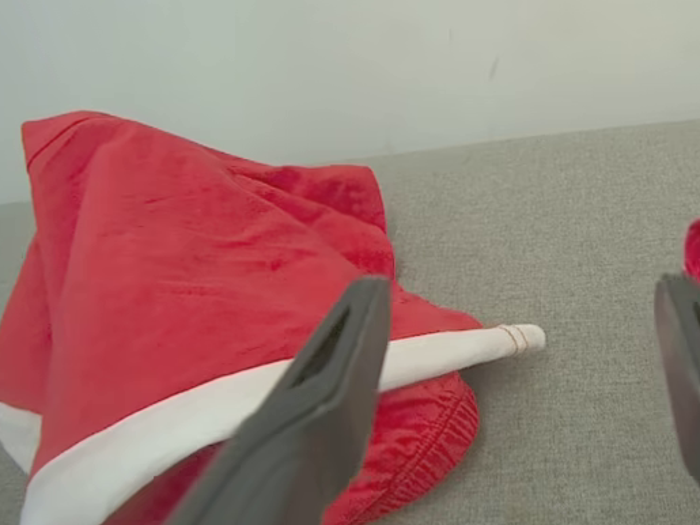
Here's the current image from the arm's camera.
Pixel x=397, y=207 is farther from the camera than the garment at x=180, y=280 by 15.6 cm.
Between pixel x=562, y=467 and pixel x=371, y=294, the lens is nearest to pixel x=371, y=294.
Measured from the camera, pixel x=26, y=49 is 70.6 cm away.
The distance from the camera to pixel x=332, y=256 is 28.3 cm.
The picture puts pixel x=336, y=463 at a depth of 8.8 cm.
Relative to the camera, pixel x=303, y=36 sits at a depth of 61.6 cm.
